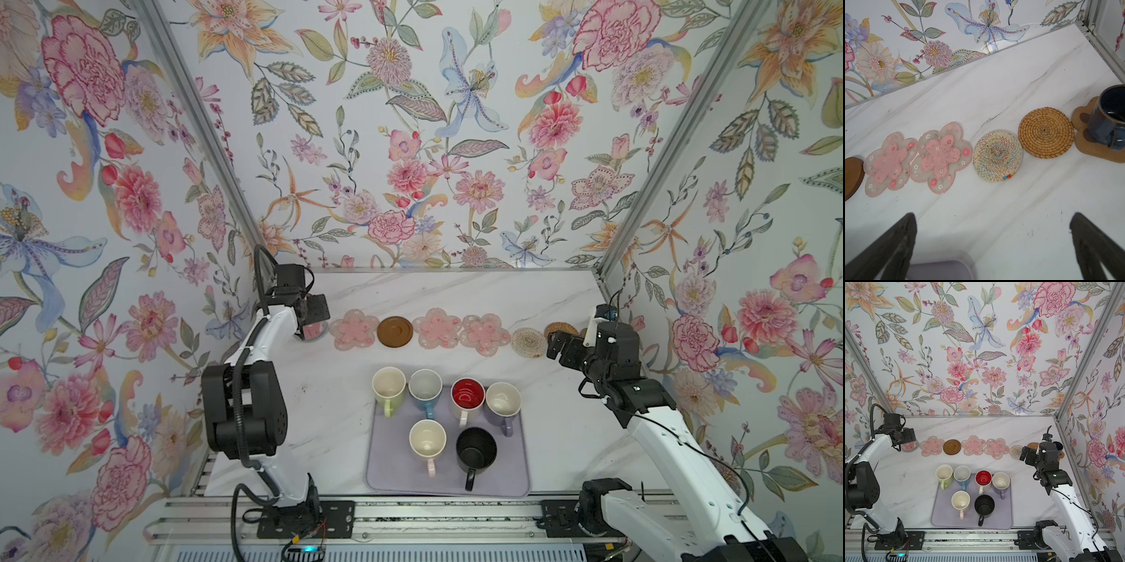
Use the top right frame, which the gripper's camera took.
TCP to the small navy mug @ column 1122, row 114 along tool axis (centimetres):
17
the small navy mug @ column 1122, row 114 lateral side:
right
